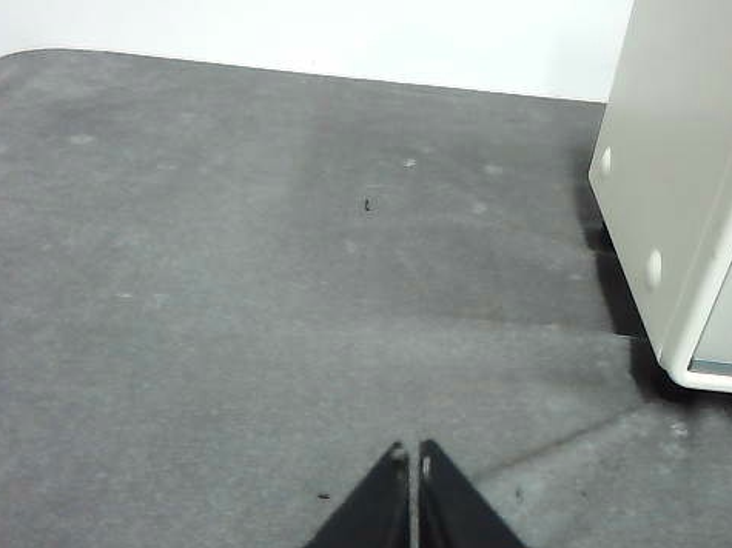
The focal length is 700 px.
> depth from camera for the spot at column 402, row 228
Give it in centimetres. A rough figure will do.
I'd estimate 44 centimetres.
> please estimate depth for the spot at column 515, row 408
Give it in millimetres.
Its depth is about 302 millimetres.
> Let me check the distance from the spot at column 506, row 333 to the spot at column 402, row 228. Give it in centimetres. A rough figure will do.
I'd say 12 centimetres.
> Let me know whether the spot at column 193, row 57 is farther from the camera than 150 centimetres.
Nope.
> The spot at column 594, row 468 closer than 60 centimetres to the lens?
Yep.
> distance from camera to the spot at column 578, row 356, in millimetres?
It's about 336 millimetres away.
